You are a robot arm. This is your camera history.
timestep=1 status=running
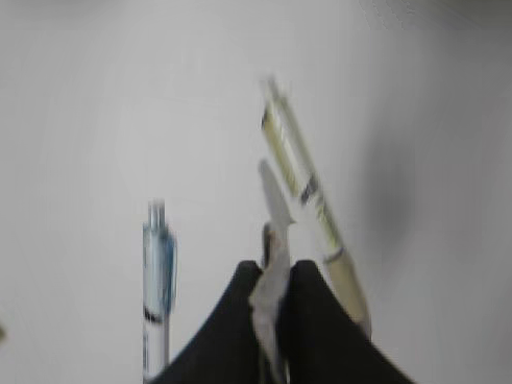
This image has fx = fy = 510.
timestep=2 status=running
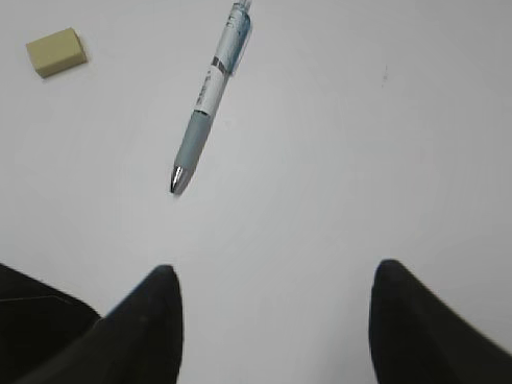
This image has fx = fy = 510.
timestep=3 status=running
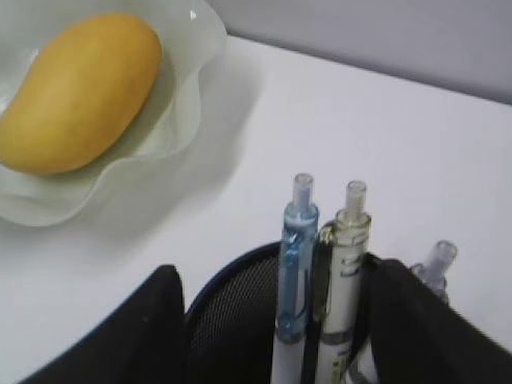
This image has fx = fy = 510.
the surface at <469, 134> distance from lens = 0.28 m.
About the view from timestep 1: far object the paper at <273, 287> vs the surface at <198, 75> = The surface at <198, 75>.
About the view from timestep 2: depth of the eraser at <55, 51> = 0.34 m.
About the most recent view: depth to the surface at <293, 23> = 0.32 m.
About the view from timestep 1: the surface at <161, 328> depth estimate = 0.29 m.
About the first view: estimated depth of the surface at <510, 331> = 0.28 m.
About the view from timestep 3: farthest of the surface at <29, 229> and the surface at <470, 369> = The surface at <29, 229>.
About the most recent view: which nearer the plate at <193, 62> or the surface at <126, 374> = The surface at <126, 374>.
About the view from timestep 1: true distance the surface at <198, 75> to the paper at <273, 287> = 0.17 m.
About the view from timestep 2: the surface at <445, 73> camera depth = 0.33 m.
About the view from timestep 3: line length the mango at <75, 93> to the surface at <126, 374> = 0.23 m.
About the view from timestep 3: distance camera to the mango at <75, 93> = 0.28 m.
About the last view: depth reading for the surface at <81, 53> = 0.29 m.
